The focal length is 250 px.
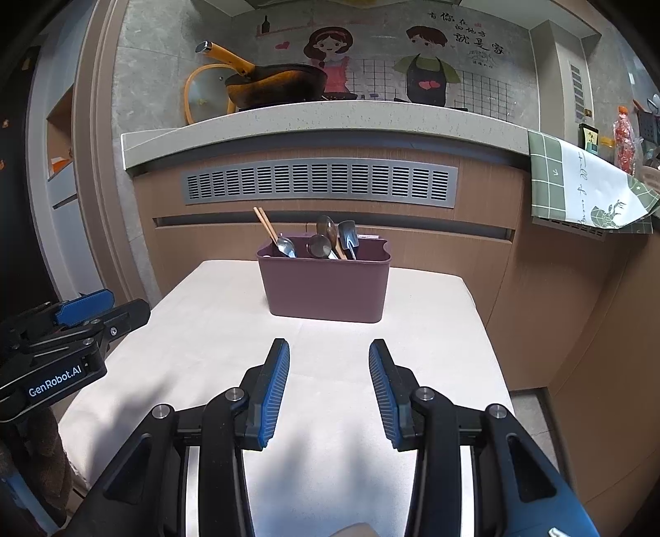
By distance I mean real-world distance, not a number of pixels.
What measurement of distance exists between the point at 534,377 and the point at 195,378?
93.1 centimetres

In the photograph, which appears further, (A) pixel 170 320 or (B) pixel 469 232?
(B) pixel 469 232

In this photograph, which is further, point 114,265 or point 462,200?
point 114,265

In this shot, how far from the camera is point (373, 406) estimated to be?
0.821 ft

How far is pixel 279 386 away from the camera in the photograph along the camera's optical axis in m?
0.10

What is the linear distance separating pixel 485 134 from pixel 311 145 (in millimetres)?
316

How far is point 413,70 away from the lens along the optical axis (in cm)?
68.3

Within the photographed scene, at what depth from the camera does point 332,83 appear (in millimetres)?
770

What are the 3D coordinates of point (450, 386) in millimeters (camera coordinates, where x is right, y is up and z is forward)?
(146, -127, 261)

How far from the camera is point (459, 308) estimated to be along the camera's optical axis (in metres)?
0.39

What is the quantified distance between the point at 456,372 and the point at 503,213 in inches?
13.13

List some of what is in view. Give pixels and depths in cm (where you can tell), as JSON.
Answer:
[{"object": "mauve utensil bin", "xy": [326, 285], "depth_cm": 34.7}, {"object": "metal spoon", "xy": [286, 247], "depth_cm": 39.0}, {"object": "small shovel-shaped spoon", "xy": [347, 240], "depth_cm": 37.1}, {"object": "stone countertop", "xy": [322, 120], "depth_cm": 37.2}, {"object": "white table", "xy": [215, 331], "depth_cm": 36.0}, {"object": "green checked cloth", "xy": [582, 186]}]

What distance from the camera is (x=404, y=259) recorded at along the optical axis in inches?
19.52

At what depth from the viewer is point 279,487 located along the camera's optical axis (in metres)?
0.17

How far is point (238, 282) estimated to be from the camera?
483mm

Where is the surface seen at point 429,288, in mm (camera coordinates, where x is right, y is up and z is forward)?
(185, -16, 444)

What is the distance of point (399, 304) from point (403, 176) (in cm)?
22.8

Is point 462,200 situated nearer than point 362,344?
No
